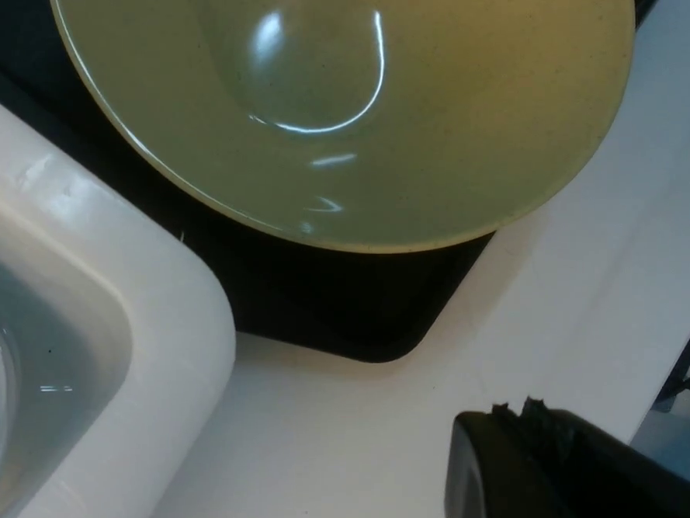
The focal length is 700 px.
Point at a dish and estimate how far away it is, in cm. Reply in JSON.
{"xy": [369, 125], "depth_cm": 32.4}
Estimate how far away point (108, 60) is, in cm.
26.0
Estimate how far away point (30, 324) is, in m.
0.274
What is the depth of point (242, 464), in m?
0.295
